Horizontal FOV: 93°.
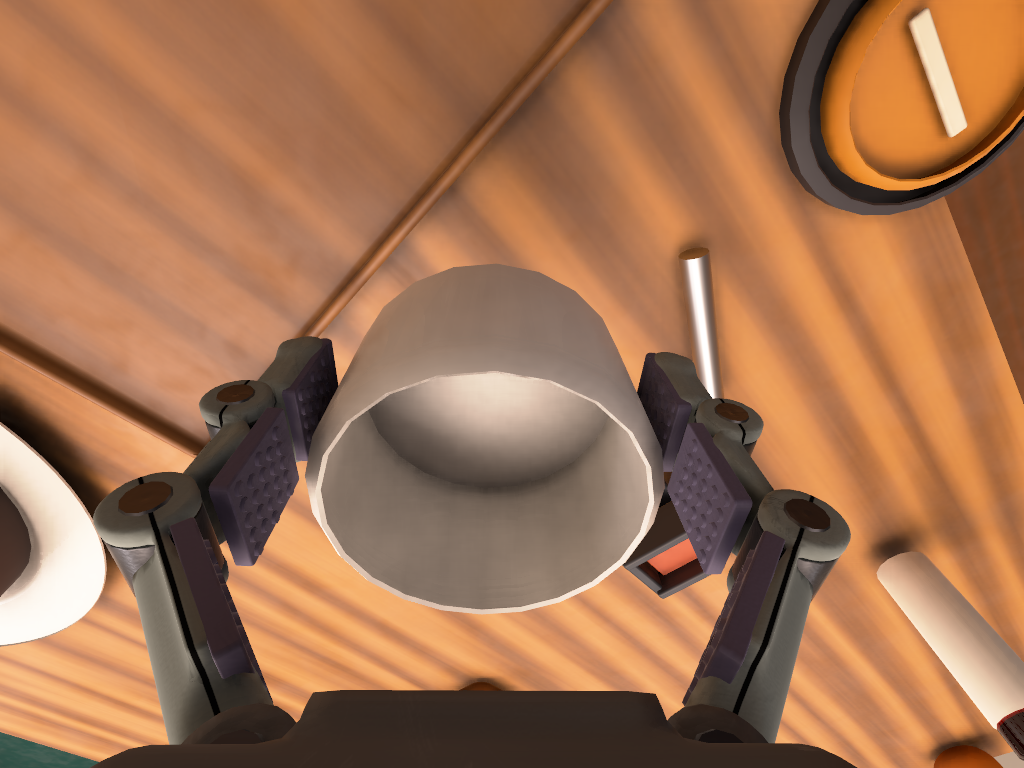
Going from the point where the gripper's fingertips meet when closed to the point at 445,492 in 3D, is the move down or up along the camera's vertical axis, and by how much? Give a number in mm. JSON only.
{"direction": "down", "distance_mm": 39}

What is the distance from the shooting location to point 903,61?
8.60 inches

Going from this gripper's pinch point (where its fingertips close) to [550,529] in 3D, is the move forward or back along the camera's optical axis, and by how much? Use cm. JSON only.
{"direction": "forward", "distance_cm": 2.8}

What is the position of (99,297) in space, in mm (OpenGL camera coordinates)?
(-228, 48, -270)

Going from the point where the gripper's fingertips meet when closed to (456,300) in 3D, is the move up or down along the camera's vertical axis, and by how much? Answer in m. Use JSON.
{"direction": "up", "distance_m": 0.023}

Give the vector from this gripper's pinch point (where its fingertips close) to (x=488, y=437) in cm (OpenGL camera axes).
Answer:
(-0.2, -1.7, -3.9)

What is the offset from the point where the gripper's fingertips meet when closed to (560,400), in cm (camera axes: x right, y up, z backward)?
(2.3, -0.4, -3.1)

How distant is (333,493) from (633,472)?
3.39 inches

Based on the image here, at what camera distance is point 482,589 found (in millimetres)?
154

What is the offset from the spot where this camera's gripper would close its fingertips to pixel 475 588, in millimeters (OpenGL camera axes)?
(-5, -62, -14)

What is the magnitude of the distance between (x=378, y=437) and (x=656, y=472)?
10.0 cm

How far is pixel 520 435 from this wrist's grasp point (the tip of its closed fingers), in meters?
0.043

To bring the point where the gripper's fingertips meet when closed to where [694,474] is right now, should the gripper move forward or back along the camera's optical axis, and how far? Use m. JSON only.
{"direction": "back", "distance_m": 0.030}

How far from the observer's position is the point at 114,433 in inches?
12.85

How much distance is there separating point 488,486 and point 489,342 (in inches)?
3.98

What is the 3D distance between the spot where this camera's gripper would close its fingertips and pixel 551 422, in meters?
0.043

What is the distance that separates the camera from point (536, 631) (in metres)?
0.461

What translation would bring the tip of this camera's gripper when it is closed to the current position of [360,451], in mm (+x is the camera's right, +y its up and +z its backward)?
(-43, -20, -18)

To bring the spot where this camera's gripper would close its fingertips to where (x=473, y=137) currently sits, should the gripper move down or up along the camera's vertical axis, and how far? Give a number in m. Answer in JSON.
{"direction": "up", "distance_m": 0.115}

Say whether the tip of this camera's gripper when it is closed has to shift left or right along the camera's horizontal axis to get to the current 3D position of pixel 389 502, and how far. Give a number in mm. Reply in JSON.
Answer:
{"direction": "left", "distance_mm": 35}
